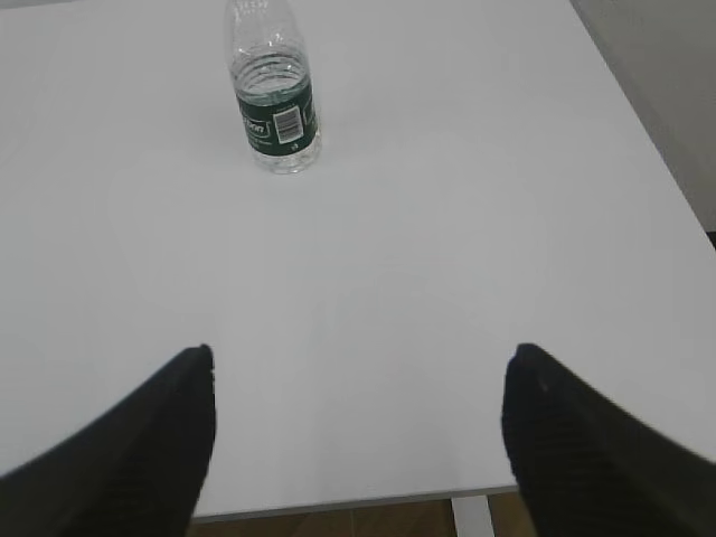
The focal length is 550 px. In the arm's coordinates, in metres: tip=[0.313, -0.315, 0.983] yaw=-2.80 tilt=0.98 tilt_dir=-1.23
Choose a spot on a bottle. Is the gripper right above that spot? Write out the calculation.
Bottle: at (273, 96)
Spot straight below the gripper: (352, 502)
Offset right in the picture ≈ -0.054 m
Offset up in the picture ≈ 0.264 m
Picture right, in the arm's axes = (cos(yaw), sin(yaw)) = (cos(-2.80), sin(-2.80)) = (-0.942, -0.335)
Picture up, in the arm's axes = (-sin(yaw), cos(yaw)) = (0.335, -0.942)
Move = offset right × picture right + offset up × picture up = -0.054 × (-0.942, -0.335) + 0.264 × (0.335, -0.942) = (0.139, -0.231) m
Target = tip + move = (0.313, -0.315) + (0.139, -0.231) = (0.452, -0.546) m
Distance to move = √(0.139² + (-0.231)²) = 0.270 m
Lined up (within 0.02 m)? 0.270 ≥ 0.02, so no
